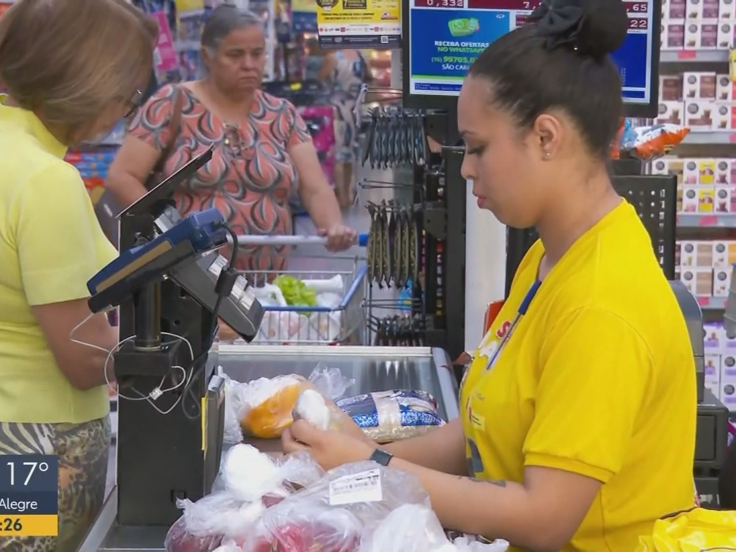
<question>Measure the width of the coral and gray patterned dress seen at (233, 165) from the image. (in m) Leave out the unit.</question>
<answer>0.52</answer>
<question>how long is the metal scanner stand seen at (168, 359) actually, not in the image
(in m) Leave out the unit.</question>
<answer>0.53</answer>
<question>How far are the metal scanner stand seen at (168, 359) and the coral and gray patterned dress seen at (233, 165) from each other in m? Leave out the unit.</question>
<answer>2.08</answer>
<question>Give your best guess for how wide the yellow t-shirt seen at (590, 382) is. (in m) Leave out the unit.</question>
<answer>0.44</answer>
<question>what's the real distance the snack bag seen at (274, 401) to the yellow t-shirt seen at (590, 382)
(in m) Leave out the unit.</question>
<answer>0.72</answer>
